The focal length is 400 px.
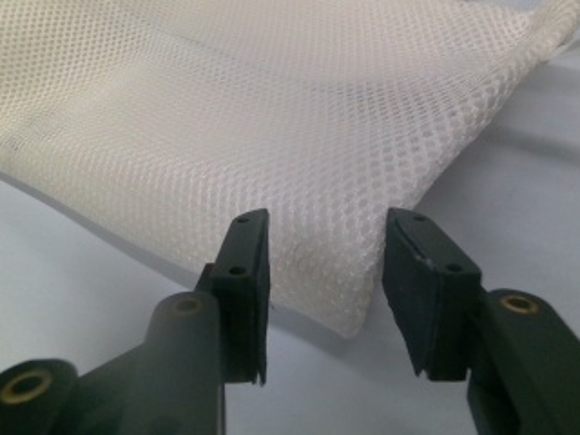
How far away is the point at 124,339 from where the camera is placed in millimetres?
153

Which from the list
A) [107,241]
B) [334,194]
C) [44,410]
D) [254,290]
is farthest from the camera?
[107,241]

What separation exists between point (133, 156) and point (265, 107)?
0.07m

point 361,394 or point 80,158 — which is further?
point 80,158

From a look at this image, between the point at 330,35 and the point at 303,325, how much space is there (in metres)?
0.16

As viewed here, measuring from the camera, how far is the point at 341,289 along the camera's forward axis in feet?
0.36

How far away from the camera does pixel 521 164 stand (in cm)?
15.5

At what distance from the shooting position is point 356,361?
0.428 ft

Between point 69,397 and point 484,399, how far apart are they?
0.06 metres

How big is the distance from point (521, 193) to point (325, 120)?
3.30 inches

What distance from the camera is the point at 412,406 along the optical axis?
0.395 ft

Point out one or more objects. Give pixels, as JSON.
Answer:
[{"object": "mesh", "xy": [272, 127]}]

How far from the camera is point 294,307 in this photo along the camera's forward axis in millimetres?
132

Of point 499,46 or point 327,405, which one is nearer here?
point 327,405

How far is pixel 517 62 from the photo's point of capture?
0.492 feet

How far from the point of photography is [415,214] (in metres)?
0.10

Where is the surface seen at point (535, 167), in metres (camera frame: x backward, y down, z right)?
(-0.153, -0.020, 0.097)

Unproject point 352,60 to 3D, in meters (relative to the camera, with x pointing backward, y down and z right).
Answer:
(-0.199, -0.079, 0.032)
